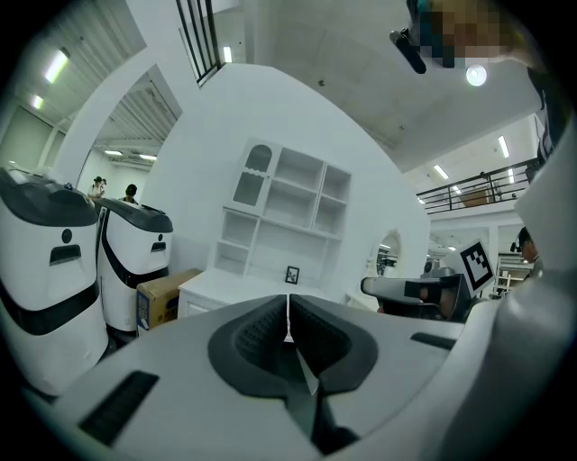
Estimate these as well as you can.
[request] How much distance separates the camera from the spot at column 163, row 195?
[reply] 1.23 m
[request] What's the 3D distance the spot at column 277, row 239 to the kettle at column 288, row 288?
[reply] This photo doesn't show any kettle.
